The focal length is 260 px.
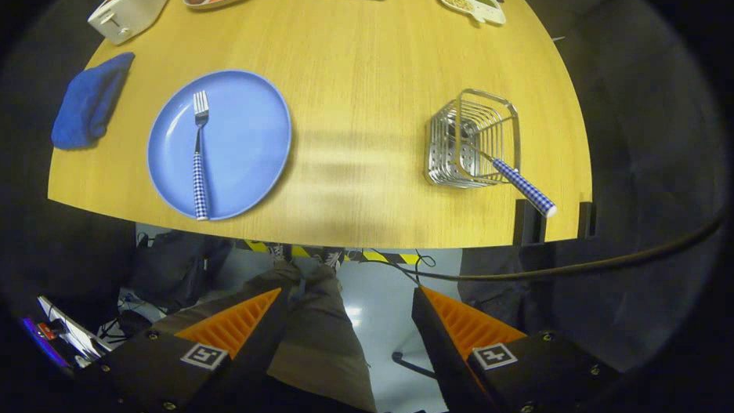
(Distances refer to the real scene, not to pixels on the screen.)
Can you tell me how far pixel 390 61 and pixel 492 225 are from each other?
0.31 meters

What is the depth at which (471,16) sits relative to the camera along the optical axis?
0.34 m

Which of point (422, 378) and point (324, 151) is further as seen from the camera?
point (422, 378)

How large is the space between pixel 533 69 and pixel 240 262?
1.33 m

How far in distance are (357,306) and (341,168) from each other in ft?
3.31

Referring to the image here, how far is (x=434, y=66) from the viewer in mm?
328

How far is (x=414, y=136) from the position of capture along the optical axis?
327mm

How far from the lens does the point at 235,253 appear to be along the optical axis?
3.560ft

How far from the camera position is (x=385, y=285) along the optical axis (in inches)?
45.00

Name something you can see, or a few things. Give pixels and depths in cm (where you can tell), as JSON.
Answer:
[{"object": "wooden worktop", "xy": [349, 60], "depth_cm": 31.4}, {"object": "toaster", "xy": [130, 6]}, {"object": "divided tray", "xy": [470, 0]}, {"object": "plate", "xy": [219, 143], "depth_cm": 28.6}, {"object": "spoon", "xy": [514, 179], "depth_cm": 22.2}, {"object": "wire cutlery holder", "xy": [473, 138]}]

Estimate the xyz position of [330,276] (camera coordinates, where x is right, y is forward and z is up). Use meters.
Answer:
(-0.152, 1.062, -0.345)

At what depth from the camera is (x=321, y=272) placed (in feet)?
3.60

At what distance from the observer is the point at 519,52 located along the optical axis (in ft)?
1.13

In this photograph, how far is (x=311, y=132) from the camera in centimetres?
31.1

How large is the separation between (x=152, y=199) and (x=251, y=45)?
31.0cm

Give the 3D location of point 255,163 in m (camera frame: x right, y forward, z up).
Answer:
(-0.137, 0.293, 0.060)

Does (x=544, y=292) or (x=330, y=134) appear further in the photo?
(x=544, y=292)

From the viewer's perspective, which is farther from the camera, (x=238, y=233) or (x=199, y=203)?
(x=238, y=233)
